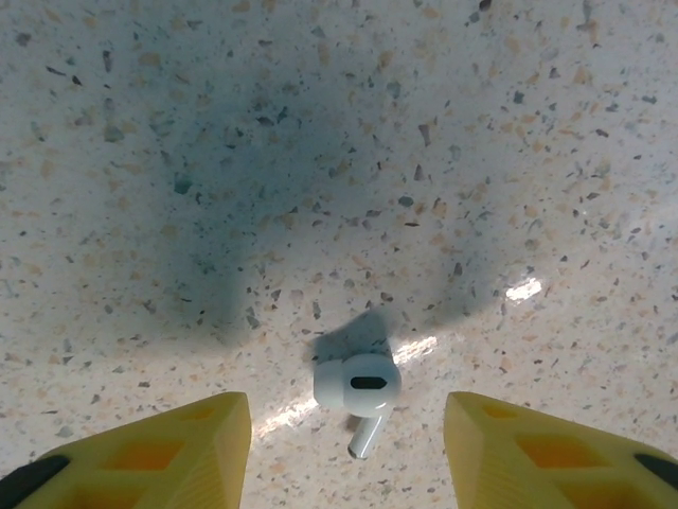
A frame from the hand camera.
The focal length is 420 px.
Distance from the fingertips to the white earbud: 0.4 inches.
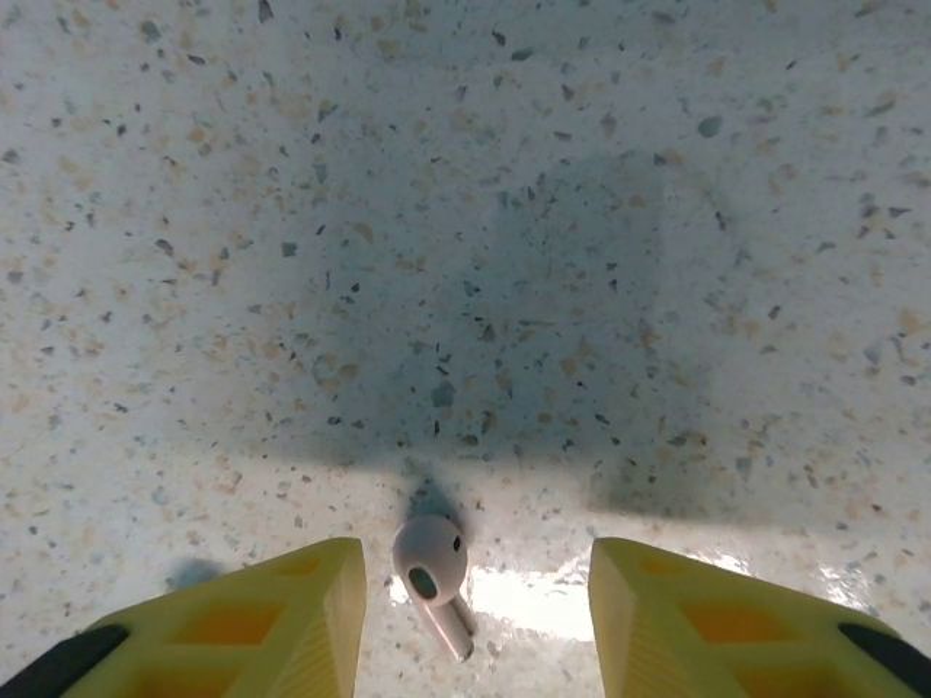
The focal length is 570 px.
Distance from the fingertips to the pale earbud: 0.4 inches.
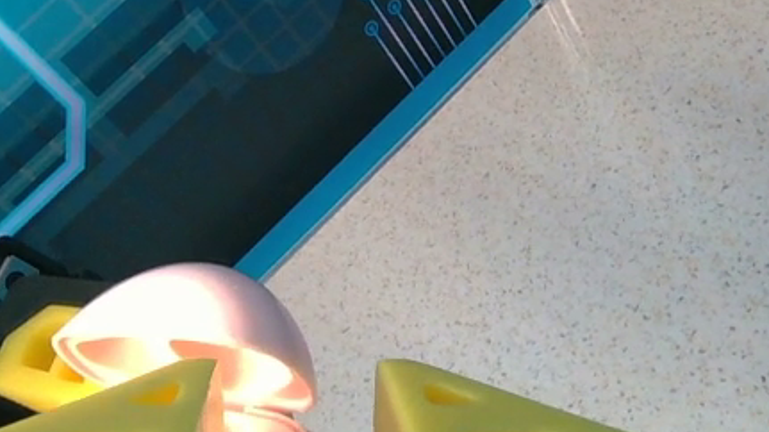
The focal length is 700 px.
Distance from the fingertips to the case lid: 0.8 inches.
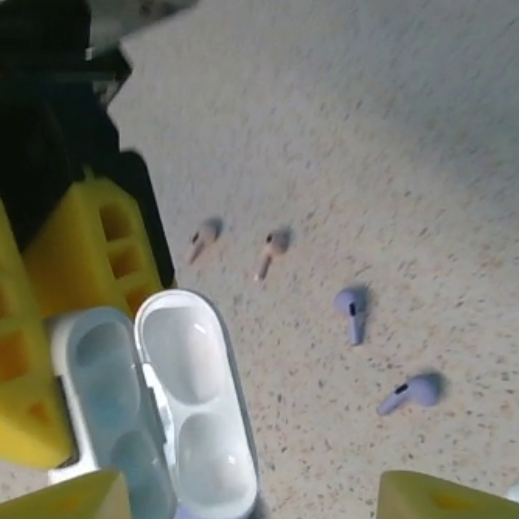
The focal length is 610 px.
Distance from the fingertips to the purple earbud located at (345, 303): 10.2 inches.
